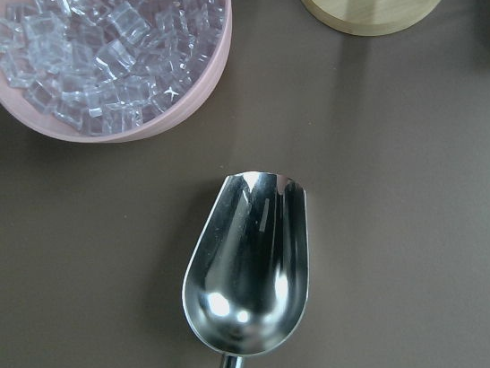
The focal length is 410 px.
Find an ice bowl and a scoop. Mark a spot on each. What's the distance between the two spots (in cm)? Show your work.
Ice bowl: at (117, 124), depth ≈ 32.3 cm
Scoop: at (248, 268), depth ≈ 33.5 cm
Difference in the image plane ≈ 15.3 cm
Depth difference = 33.5 - 32.3 = 1.2 cm
Total distance = √(difference in the image plane² + depth difference²) = √(15.3² + 1.2²) = 15.3 cm
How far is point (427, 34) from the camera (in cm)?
37.4
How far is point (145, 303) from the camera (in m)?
0.36
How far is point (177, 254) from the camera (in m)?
0.36
